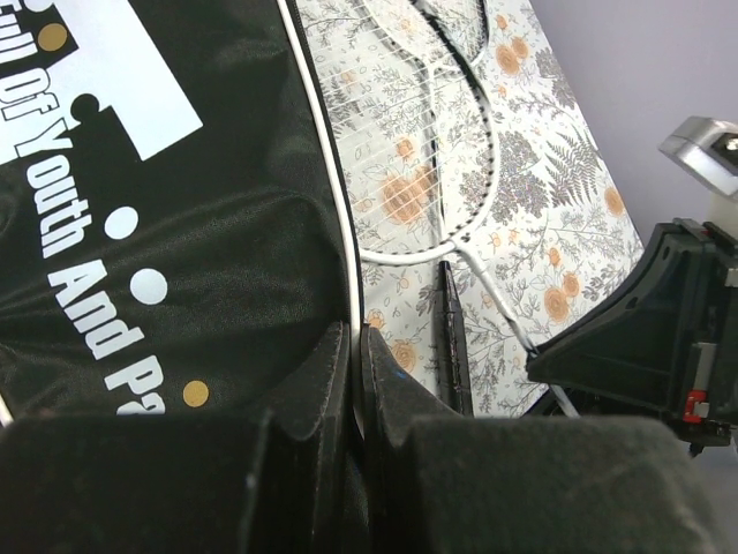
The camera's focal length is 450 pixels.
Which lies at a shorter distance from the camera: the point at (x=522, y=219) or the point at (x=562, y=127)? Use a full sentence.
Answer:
From the camera's viewpoint, the closer of the point at (x=522, y=219) and the point at (x=562, y=127) is the point at (x=522, y=219).
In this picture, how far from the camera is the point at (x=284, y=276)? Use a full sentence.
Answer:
The point at (x=284, y=276) appears at a camera distance of 15.9 cm.
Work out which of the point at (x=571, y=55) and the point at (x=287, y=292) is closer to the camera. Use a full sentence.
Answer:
Between the point at (x=571, y=55) and the point at (x=287, y=292), the one more in the foreground is the point at (x=287, y=292).
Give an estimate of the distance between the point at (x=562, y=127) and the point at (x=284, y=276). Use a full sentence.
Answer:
The actual distance between the point at (x=562, y=127) and the point at (x=284, y=276) is close to 55.0 cm.
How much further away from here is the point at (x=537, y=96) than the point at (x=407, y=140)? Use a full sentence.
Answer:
The difference in camera distance, the point at (x=537, y=96) minus the point at (x=407, y=140), is 13.6 cm.
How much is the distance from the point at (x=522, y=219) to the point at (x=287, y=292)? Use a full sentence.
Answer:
In the real scene, the point at (x=522, y=219) and the point at (x=287, y=292) are separated by 40.4 cm, point to point.
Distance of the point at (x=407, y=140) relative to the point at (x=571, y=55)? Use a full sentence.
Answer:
The point at (x=571, y=55) and the point at (x=407, y=140) are 38.3 cm apart.
